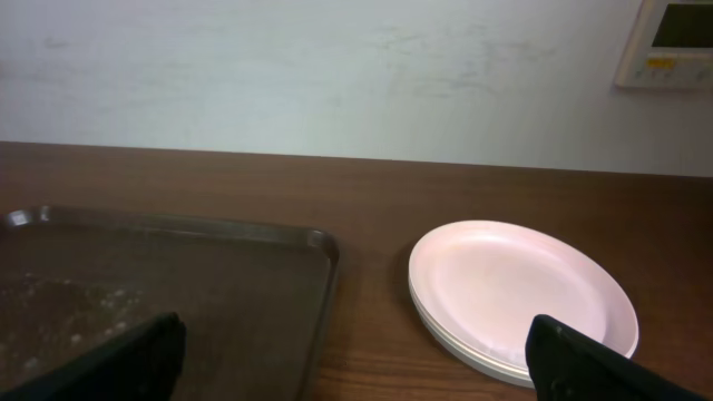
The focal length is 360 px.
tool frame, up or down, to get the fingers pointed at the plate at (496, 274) It's down in the gripper's frame.
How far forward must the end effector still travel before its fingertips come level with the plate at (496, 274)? 225 millimeters along the approach axis.
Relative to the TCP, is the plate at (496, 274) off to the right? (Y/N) Y.
